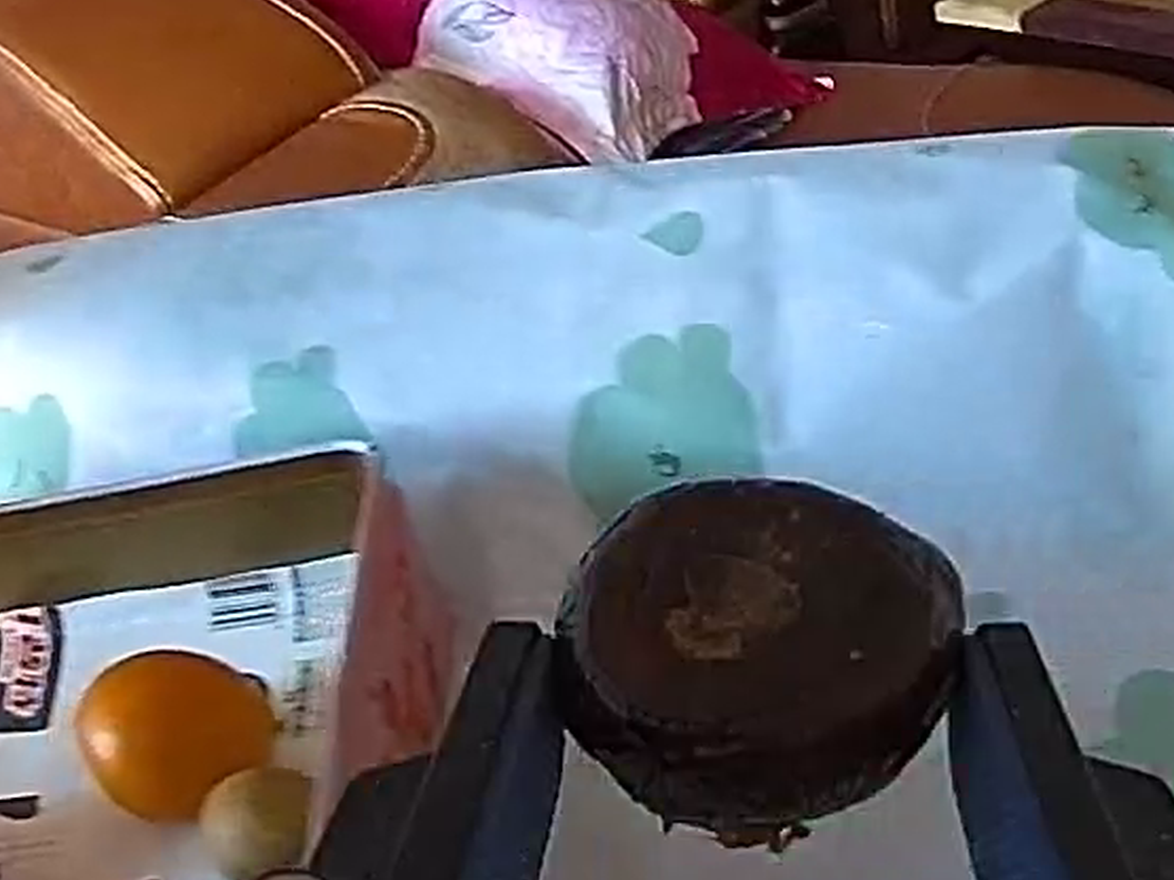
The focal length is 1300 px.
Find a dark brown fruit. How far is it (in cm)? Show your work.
Position in the image: (760, 639)
Edges: (569, 597), (936, 719)
Size in the image = √((936 - 569)² + (719 - 597)²) = 387 px
True size ≈ 3.5 cm
Distance = focal length · true size / size in the image = 1300 · 3.5 / 387 = 11.8 cm
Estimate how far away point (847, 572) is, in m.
0.120
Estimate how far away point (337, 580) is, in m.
0.285
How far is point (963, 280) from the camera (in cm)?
27.6
